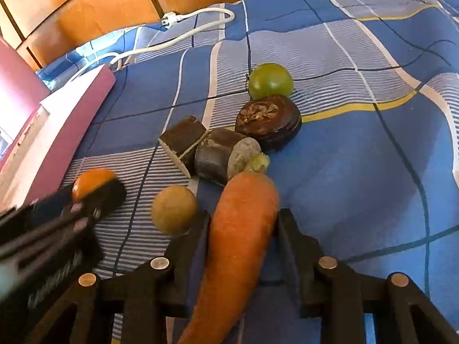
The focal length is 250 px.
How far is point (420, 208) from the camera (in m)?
0.091
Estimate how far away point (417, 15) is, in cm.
21.5
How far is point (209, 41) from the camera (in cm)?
28.5
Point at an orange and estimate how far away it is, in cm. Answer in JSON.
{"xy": [93, 180], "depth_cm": 14.3}
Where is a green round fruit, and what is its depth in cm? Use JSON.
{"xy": [272, 80], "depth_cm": 16.9}
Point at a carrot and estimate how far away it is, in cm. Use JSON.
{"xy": [237, 252], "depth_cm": 9.7}
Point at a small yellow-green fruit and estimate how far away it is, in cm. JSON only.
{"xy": [174, 210], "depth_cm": 12.5}
